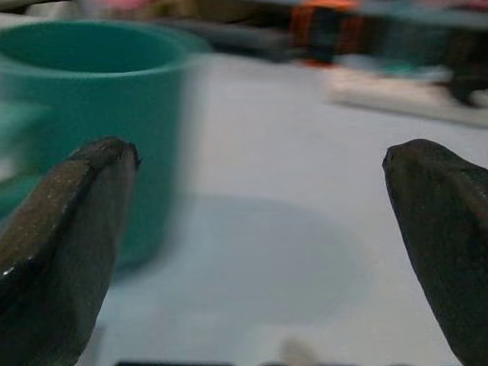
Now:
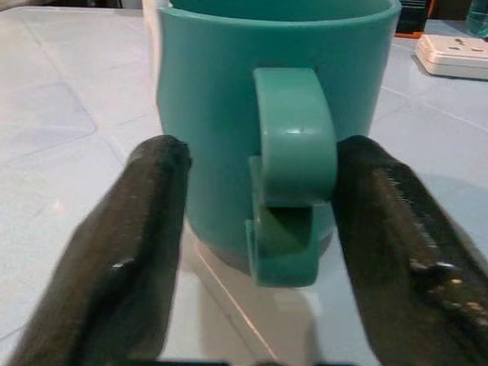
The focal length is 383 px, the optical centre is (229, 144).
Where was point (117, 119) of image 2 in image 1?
hidden
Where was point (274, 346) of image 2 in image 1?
hidden
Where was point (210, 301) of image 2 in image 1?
hidden
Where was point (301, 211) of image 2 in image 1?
on the gripper
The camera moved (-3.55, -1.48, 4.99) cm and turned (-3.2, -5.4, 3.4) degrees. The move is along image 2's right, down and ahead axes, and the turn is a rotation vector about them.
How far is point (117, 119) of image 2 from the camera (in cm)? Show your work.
In image 1: hidden, so can't triangulate
Depth by eye ≈ 25.5 cm
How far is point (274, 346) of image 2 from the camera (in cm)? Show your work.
In image 1: hidden, so can't triangulate
Depth by eye ≈ 11.4 cm
